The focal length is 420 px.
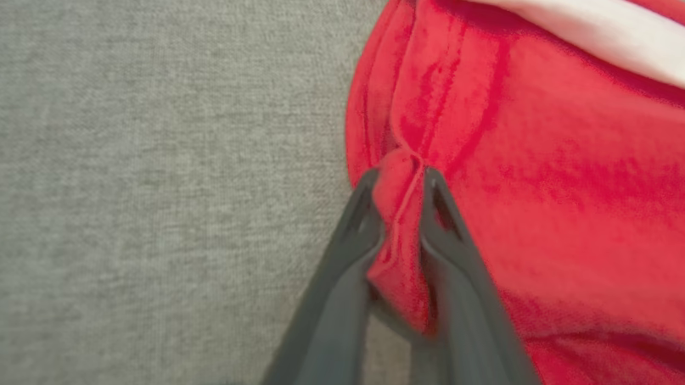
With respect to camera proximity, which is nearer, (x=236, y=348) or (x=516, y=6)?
(x=236, y=348)

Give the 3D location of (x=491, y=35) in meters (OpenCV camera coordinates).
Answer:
(0.046, -0.049, 0.122)

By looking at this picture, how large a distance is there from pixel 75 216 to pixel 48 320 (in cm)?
2.1

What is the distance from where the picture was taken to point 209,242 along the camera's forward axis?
0.090 m

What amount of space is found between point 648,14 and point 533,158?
0.067 meters

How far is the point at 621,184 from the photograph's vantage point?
0.099 metres

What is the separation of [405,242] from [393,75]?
0.052 m

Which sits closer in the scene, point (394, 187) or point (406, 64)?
point (394, 187)

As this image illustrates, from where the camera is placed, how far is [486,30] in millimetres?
123

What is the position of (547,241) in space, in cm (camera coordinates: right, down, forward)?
(4.8, 1.2, 9.3)

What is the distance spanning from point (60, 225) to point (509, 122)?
107 millimetres

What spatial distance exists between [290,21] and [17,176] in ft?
0.257

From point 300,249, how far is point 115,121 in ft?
0.178

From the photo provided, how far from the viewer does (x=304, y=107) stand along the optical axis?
0.355ft

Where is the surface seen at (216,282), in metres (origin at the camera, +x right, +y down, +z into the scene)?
(-0.024, 0.018, 0.086)

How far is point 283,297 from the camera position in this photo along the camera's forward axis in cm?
8.6

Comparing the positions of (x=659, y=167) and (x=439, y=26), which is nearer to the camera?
(x=659, y=167)

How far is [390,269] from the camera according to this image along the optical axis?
3.10 inches

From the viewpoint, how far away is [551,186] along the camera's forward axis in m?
0.099

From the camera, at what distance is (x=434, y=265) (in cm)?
7.7

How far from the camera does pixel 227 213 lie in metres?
0.093
